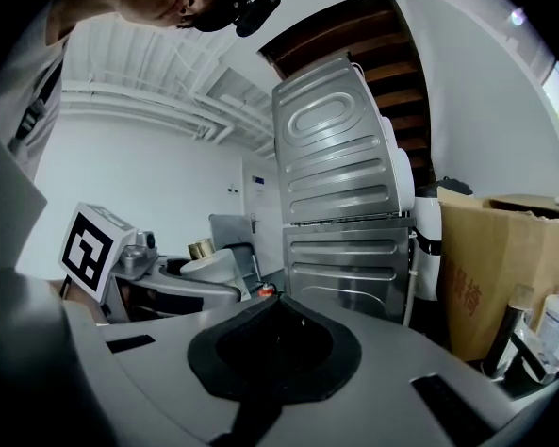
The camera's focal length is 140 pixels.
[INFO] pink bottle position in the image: no pink bottle in view
[INFO] sensor-to-point (306,223) distance: 58.4 cm
[INFO] steel appliance (x, y): (343,194)
